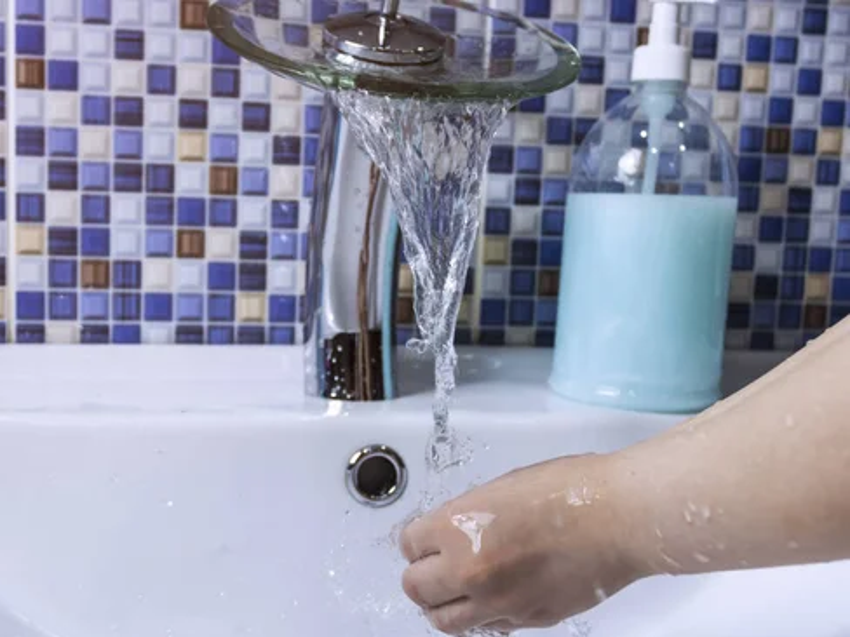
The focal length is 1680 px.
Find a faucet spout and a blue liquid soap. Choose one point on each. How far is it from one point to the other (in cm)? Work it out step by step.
Faucet spout: pixel (350, 272), depth ≈ 84.0 cm
Blue liquid soap: pixel (643, 300), depth ≈ 83.7 cm
Offset across the image ≈ 14.6 cm
Depth offset = 84.0 - 83.7 = 0.3 cm
Total distance = √(offset across the image² + depth offset²) = √(14.6² + 0.3²) = 14.6 cm
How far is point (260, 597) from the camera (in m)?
0.805
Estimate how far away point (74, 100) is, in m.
0.898
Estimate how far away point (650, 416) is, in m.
0.838
